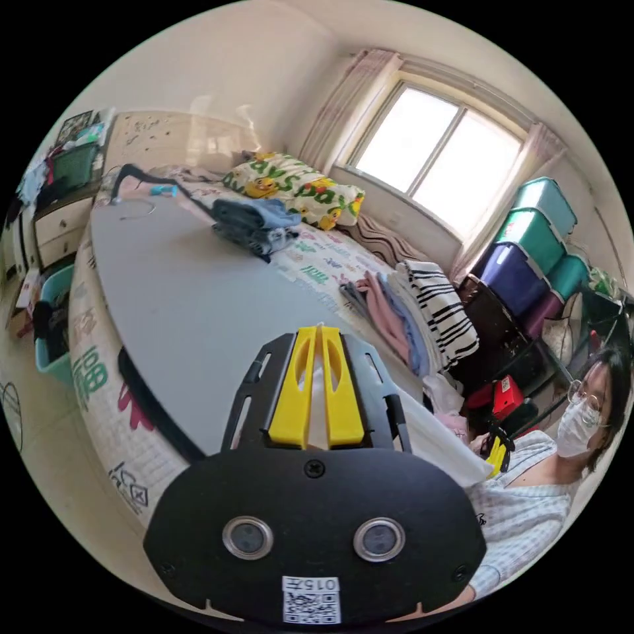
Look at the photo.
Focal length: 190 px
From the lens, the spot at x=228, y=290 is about 39.6 centimeters away.
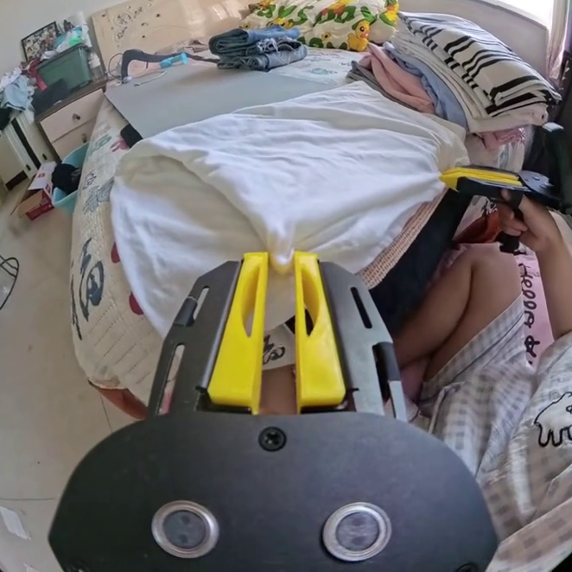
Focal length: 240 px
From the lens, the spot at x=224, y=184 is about 19.9 centimeters away.
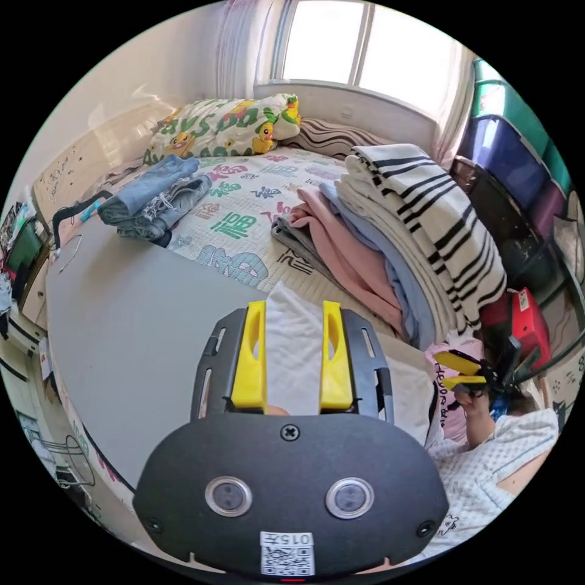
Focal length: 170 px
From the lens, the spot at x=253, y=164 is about 61.3 centimeters away.
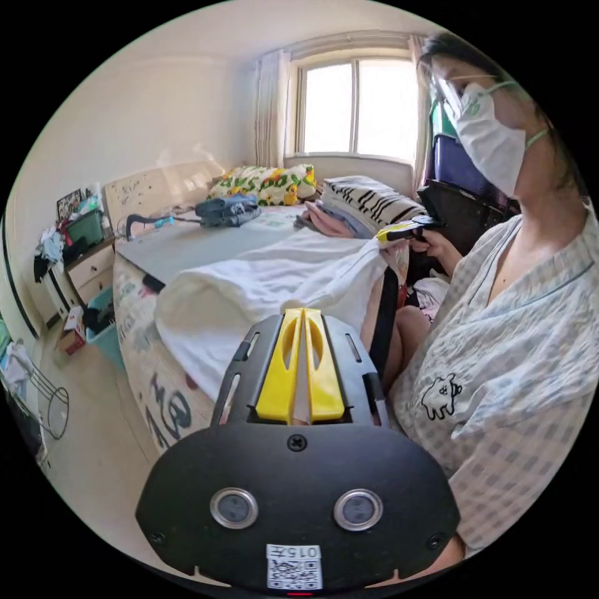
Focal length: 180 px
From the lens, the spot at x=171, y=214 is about 127.3 centimeters away.
